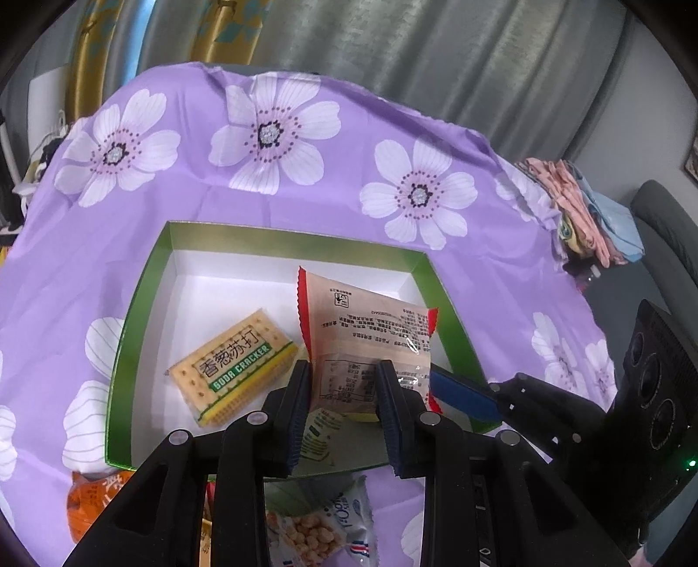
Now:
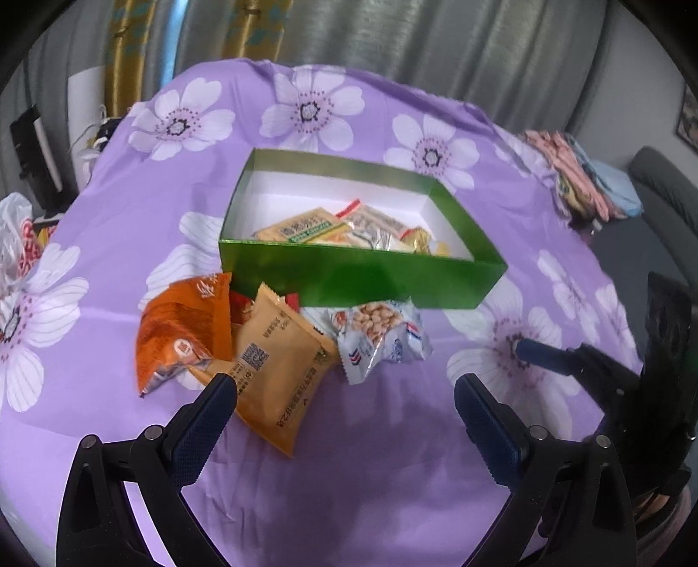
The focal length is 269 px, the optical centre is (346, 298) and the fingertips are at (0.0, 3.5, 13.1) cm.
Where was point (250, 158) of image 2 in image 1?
[164, 234]
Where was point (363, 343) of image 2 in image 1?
[296, 562]
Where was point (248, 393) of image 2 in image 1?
out of view
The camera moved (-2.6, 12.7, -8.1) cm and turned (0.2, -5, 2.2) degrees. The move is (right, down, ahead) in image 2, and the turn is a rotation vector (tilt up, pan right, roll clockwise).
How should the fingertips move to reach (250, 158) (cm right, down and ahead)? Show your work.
Match in image 1: (164, 234)
Lens distortion: too large to triangulate
Estimated depth ≈ 27.1 cm
Right of the camera ≈ -11.3 cm
Down from the camera ≈ -16.4 cm
Offset = (right, down, depth) - fingertips = (-11.3, -16.4, 27.1) - (0.0, 3.5, 13.1) = (-11.3, -19.9, 14.0) cm
Between the fingers? no
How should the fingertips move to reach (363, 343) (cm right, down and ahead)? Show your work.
Match in image 1: (296, 562)
Lens distortion: too large to triangulate
Estimated depth ≈ 18.2 cm
Right of the camera = (x - centre x) * depth / focal length = (363 - 346) * 18.2 / 269 = 1.2 cm
Down from the camera = (y - centre y) * depth / focal length = (343 - 298) * 18.2 / 269 = 3.0 cm
Offset = (right, down, depth) - fingertips = (1.2, 3.0, 18.2) - (0.0, 3.5, 13.1) = (1.2, -0.5, 5.1) cm
Between the fingers? no
